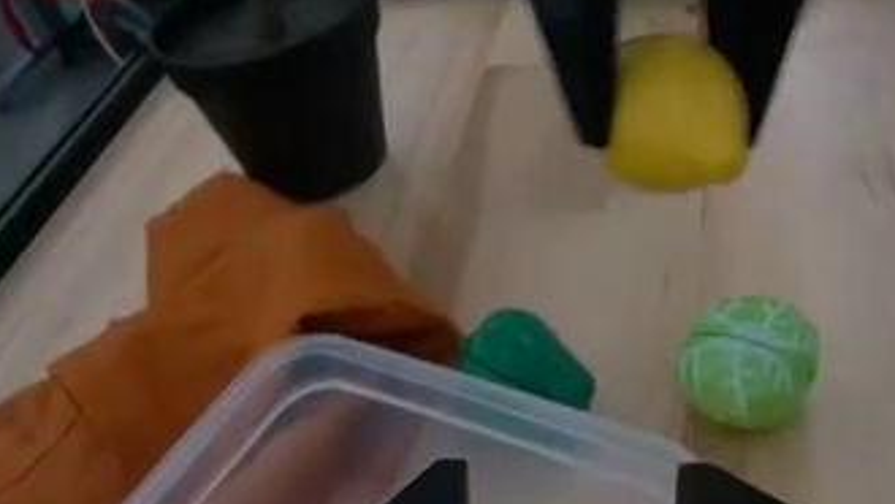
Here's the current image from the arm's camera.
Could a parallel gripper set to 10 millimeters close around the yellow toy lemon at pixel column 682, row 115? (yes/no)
No
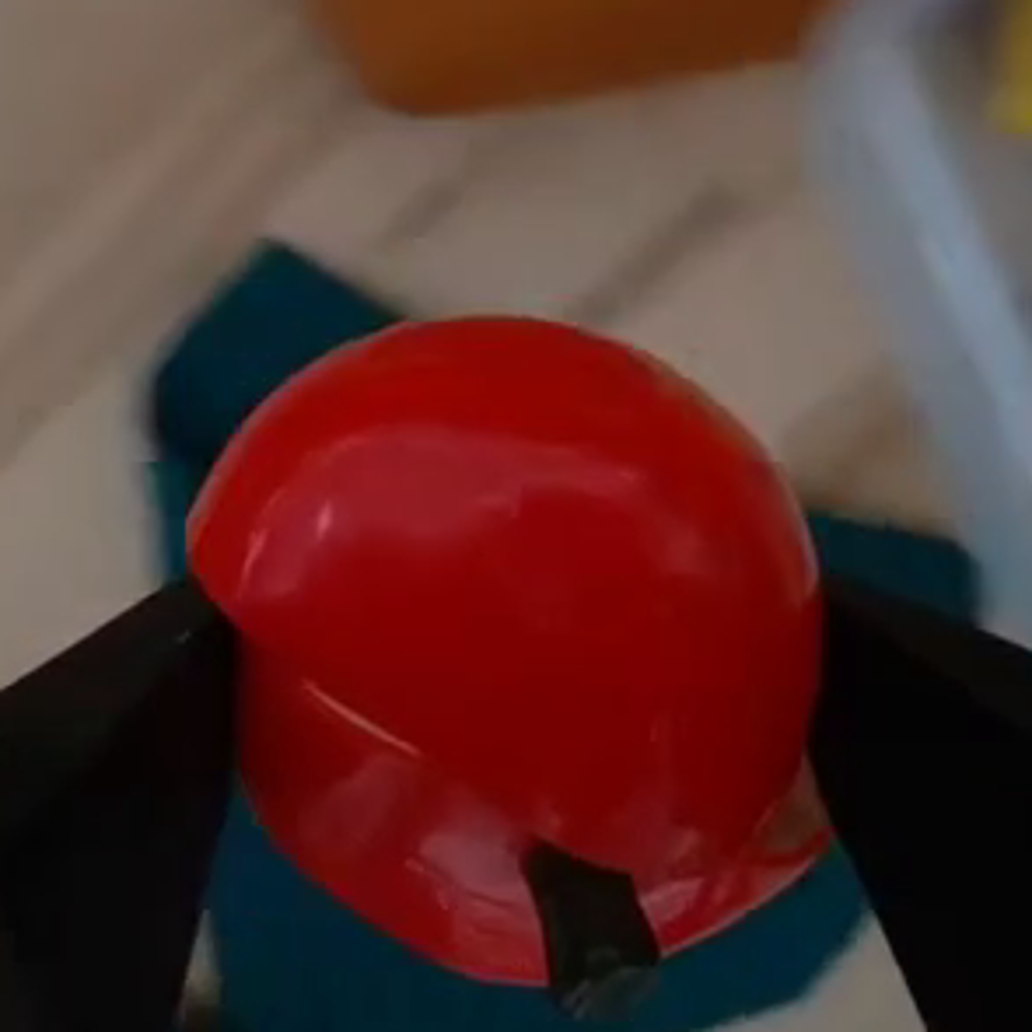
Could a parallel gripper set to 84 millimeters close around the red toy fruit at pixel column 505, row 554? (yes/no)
Yes
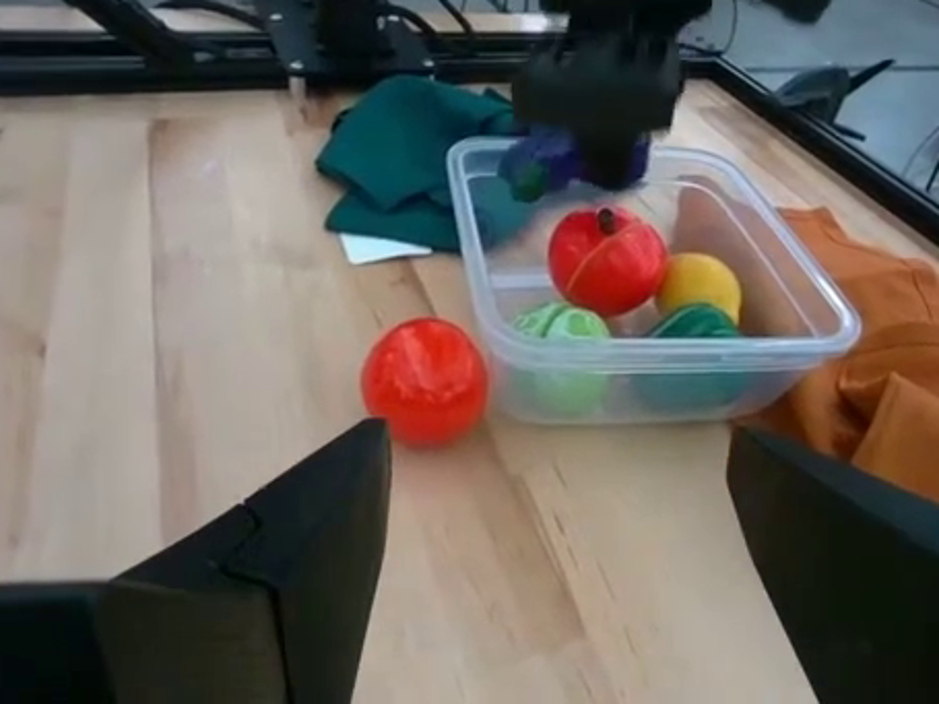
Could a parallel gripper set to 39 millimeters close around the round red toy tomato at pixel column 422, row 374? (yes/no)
No
